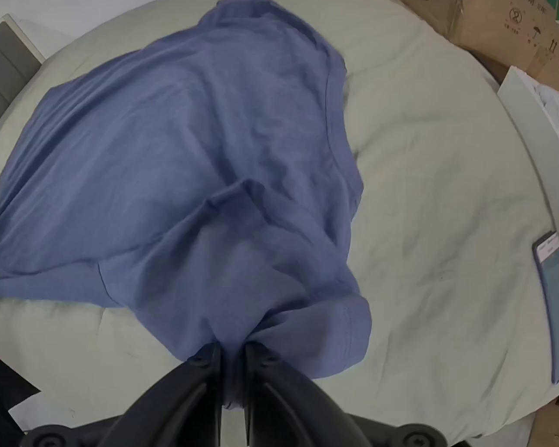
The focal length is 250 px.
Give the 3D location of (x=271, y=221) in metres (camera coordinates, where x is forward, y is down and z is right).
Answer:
(0.189, -0.002, -0.006)

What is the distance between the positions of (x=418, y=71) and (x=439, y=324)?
1.073 ft

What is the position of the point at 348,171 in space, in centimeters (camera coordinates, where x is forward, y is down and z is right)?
(21.6, -4.7, 6.3)

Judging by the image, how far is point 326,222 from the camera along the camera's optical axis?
0.198 metres

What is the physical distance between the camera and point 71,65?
17.57 inches

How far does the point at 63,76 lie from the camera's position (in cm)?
42.1

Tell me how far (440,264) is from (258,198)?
6.41 inches

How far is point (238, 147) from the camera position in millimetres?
223

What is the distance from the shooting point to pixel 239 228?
0.600 feet

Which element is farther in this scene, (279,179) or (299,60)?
(299,60)

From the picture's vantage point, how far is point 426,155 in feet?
0.732

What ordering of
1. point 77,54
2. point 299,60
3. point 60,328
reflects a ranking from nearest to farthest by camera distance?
point 60,328, point 299,60, point 77,54

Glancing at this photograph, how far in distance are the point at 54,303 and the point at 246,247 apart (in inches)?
9.61

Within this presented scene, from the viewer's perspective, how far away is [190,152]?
0.219 m

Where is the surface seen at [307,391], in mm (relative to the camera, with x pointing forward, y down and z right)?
(66, 52, 11)

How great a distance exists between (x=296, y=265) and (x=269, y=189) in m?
0.070

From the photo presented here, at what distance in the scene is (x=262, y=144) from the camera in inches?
8.79

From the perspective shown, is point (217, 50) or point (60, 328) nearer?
point (60, 328)

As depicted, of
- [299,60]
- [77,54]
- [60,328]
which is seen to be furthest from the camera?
[77,54]

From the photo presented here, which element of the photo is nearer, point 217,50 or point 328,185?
point 328,185

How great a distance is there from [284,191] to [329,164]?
0.168 feet

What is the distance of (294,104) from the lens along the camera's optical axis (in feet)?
0.803

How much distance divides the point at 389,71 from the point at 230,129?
0.238 metres
